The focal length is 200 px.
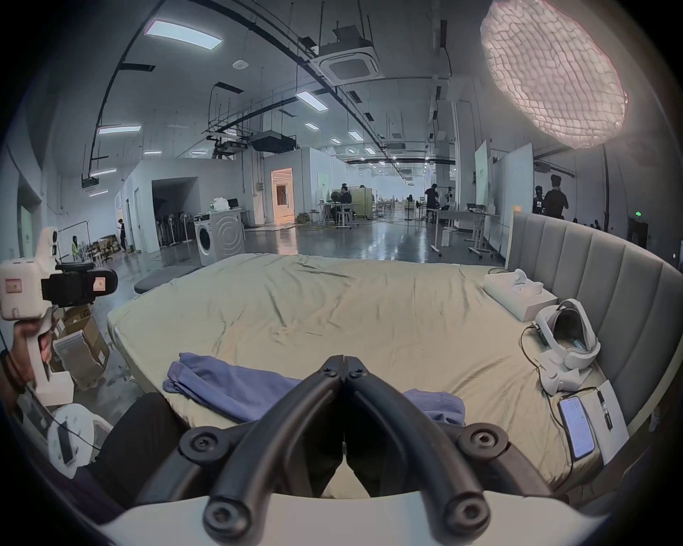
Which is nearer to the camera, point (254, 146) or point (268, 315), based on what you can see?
point (268, 315)

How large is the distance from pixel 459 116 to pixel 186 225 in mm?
9223

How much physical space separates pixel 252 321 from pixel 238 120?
21.630ft

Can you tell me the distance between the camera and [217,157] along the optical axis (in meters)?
6.14

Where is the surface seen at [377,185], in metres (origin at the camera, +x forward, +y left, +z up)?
(7.088, -1.345, 3.319)

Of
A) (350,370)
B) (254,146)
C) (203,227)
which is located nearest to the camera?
(350,370)

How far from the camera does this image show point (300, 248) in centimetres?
390.9

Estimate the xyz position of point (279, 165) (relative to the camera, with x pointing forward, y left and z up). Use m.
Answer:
(6.942, 2.424, 4.179)

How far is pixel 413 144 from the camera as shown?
6.36 meters

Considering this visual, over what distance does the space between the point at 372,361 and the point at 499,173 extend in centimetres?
415.9

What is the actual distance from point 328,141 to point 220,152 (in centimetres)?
420.6

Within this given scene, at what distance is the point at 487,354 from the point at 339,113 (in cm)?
787.8

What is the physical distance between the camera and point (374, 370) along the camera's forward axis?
0.41 m

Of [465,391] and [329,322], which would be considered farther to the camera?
[329,322]

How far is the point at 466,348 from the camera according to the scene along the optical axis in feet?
1.46

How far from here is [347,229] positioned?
18.703 ft

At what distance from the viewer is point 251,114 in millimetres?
4193

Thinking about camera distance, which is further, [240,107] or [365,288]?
[240,107]

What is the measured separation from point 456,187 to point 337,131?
4780 mm

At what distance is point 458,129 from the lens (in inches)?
167.95

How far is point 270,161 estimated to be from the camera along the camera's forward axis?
6.99m

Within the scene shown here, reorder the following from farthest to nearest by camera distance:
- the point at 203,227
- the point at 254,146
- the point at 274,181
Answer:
1. the point at 274,181
2. the point at 254,146
3. the point at 203,227

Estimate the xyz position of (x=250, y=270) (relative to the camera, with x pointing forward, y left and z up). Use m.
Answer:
(1.103, 0.527, 0.015)
